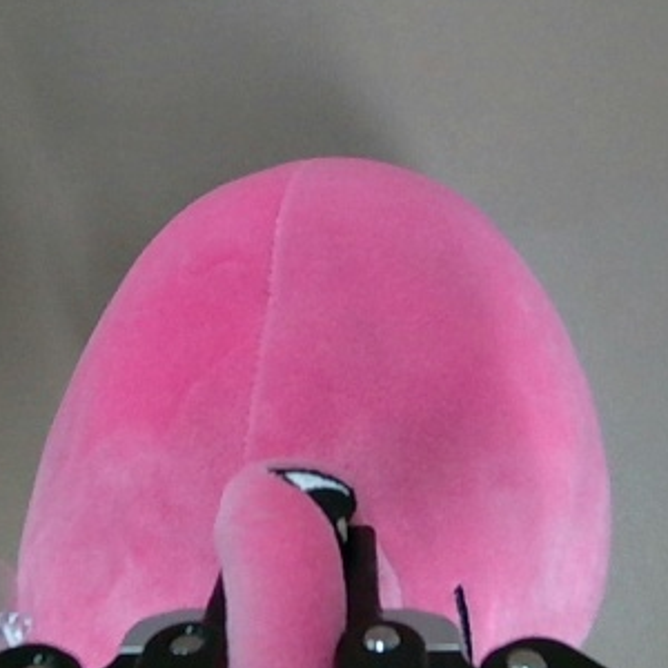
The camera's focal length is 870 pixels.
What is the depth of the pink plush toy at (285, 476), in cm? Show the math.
Physical size ≈ 15.0 cm
Endpoints: (31, 615), (562, 327)
Size in pixels = sqrt((562 - 31)^2 + (615 - 327)^2) = 604 px
Depth = focal length * physical size / size in pixels = 870 * 15.0 / 604 = 21.6 cm
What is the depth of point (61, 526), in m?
0.195
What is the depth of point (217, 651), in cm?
11.7
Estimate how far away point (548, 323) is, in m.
0.239
